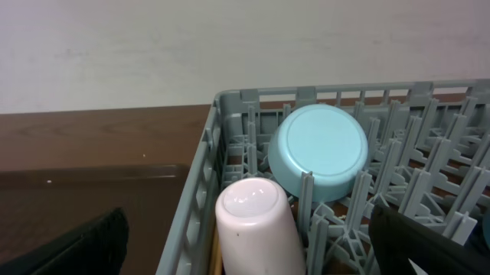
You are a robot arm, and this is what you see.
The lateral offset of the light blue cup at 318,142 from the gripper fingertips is 8.1 cm right.
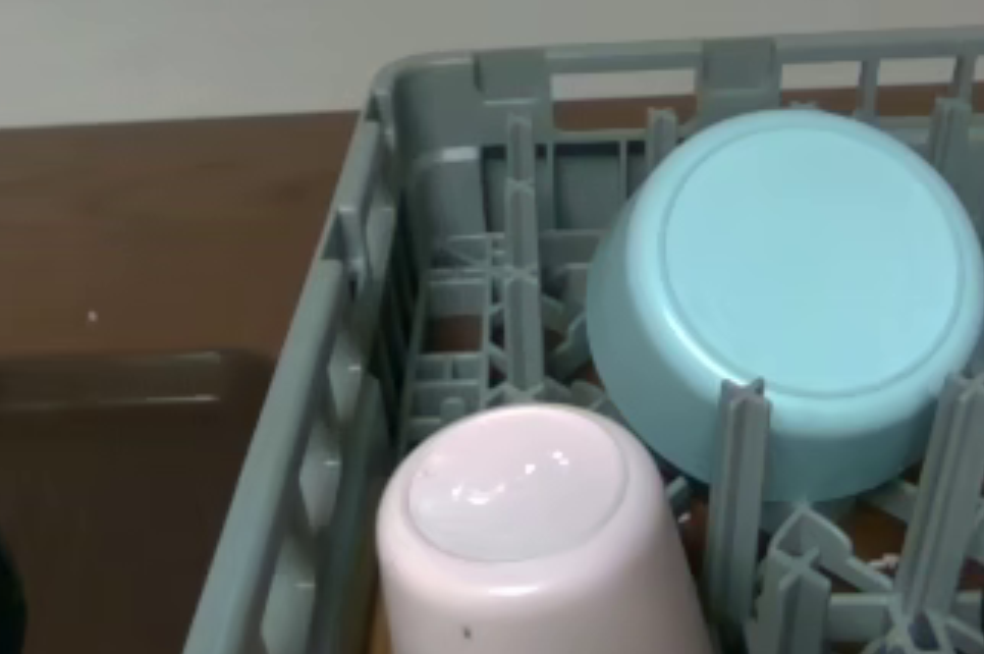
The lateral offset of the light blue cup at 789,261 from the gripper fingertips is 8.2 cm right.
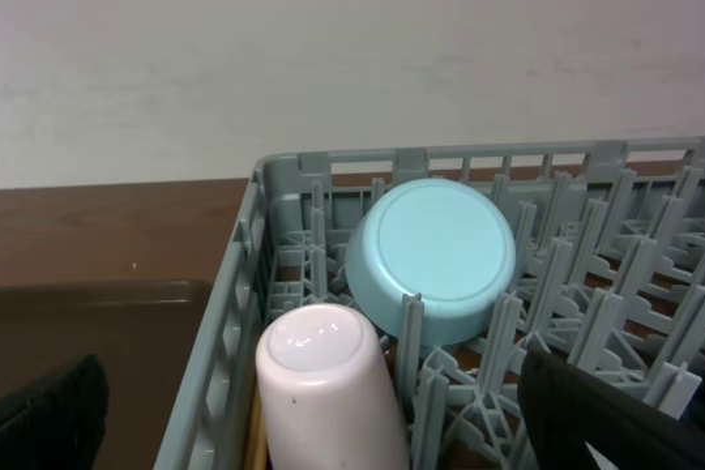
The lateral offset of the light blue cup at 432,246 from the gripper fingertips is 8.1 cm right.
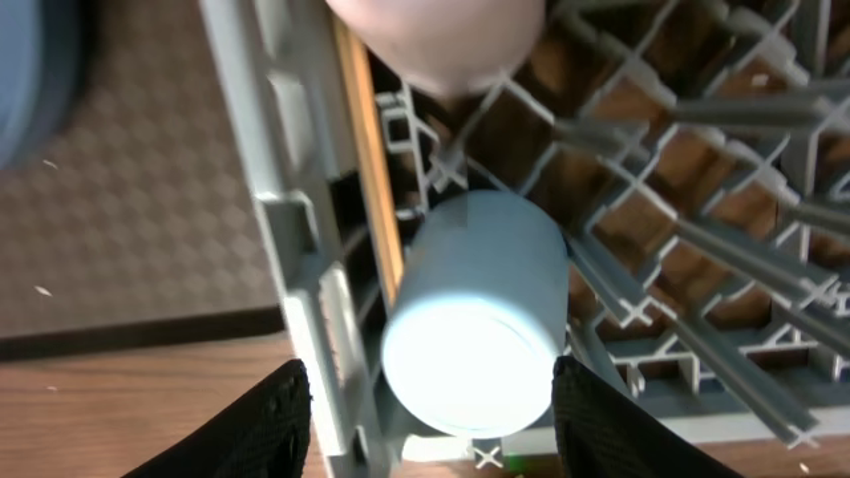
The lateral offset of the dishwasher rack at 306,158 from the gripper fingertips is 4.3 cm left.
